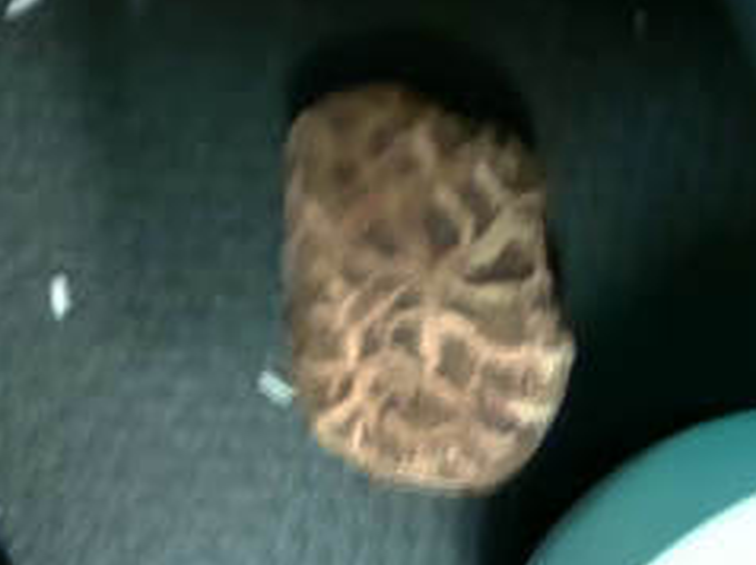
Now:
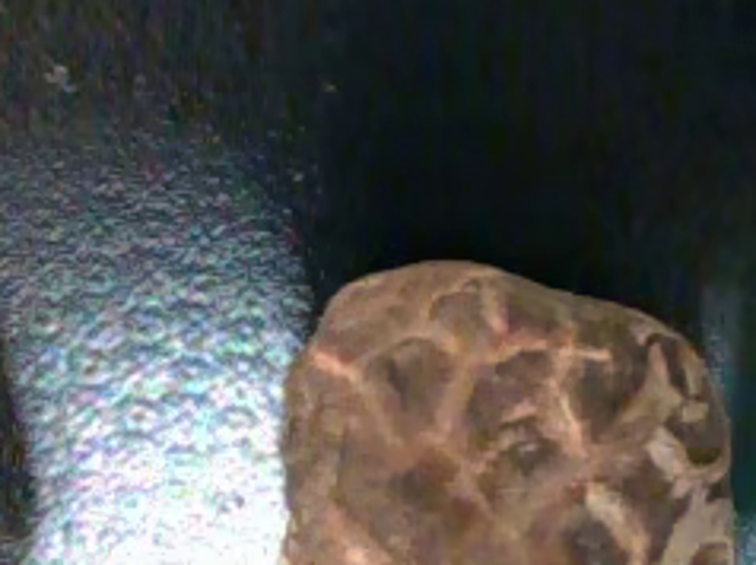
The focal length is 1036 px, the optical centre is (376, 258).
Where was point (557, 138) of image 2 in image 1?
[427, 17]
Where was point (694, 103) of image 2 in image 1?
out of view
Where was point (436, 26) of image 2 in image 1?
out of view
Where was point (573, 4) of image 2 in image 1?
out of view
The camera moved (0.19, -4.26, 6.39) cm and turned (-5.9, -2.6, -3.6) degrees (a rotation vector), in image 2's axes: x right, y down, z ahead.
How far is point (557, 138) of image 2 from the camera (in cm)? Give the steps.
Match in image 1: (427, 17)
Lens distortion: small
Corrected for the turn = (427, 17) rotated by (5.9, 2.6, 3.6) degrees = (496, -94)
Shift in y = -94 - 138 = -232 px
Pixels from centre = -94 - 258 = -352 px
Depth = (focal length * move down - pixels from centre * move ahead) / shift = (1036 * (-4.26) - (-352) * 6.39) / (-232) = (-4413.36 - (-2249.28)) / (-232) = -2164.08 / (-232) = 9.3 cm
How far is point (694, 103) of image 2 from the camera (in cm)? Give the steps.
Match in image 1: out of view, so can't triangulate
Depth by eye ≈ 9.2 cm
